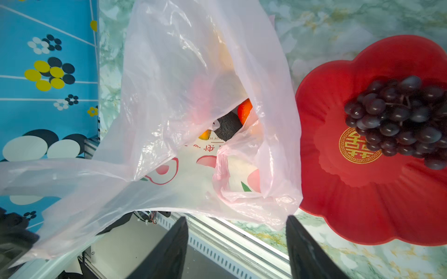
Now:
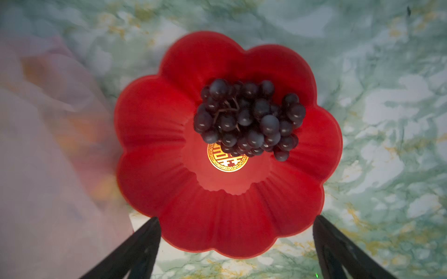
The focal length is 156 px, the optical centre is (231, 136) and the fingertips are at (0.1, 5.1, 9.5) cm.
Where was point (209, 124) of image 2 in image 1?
[380, 110]
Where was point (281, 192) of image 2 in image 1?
[406, 201]
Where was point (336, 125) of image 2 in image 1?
out of view
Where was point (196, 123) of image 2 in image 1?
[366, 106]
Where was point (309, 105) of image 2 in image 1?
out of view
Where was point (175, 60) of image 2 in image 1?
[373, 53]
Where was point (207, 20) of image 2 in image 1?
[395, 28]
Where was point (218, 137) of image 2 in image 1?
[380, 124]
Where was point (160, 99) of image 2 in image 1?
[331, 82]
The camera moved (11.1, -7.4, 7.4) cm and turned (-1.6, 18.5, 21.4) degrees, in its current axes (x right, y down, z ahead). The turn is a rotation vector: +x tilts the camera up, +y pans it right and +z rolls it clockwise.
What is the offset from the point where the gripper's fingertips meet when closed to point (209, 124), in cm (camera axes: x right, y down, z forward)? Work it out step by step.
Same point in image 1: (380, 110)
Lens distortion: small
With the camera's turn undone = (380, 110) rotated by (1.6, -18.5, -21.4) degrees = (290, 76)
Parallax in x = 290 - 209 = 81 px
Pixels from centre = 290 - 231 = 59 px
Depth = (focal length × move right - pixels from centre × move ahead) / parallax = (156 × 11.1 - 59 × 7.4) / 81 = (1731.6 - 436.6) / 81 = 1295 / 81 = 16.0 cm
Right of the camera = (x - centre x) × depth / focal length = (209 - 231) × 16.0 / 156 = -2.3 cm
Down from the camera = (y - centre y) × depth / focal length = (124 - 136) × 16.0 / 156 = -1.2 cm
From the fingertips = (right, down, depth) - fingertips = (-2.3, -1.2, 16.0) - (0.1, 5.1, 9.5) = (-2.4, -6.3, 6.5) cm
Between the fingers? no
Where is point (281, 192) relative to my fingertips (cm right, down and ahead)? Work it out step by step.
Same point in image 1: (406, 201)
Lens distortion: small
With the camera's turn undone = (406, 201) rotated by (1.6, -18.5, -21.4) degrees = (327, 138)
Parallax in y = 138 - 192 = -54 px
Pixels from centre = 138 - 136 = 2 px
Depth = (focal length × move down - pixels from centre × move ahead) / parallax = (156 × (-7.4) - 2 × 7.4) / (-54) = (-1154.4 - 14.8) / (-54) = -1169.2 / (-54) = 21.7 cm
Right of the camera ≈ 6.9 cm
Down from the camera ≈ 7.2 cm
From the fingertips = (right, down, depth) - fingertips = (6.9, 7.2, 21.7) - (0.1, 5.1, 9.5) = (6.8, 2.1, 12.2) cm
Between the fingers? no
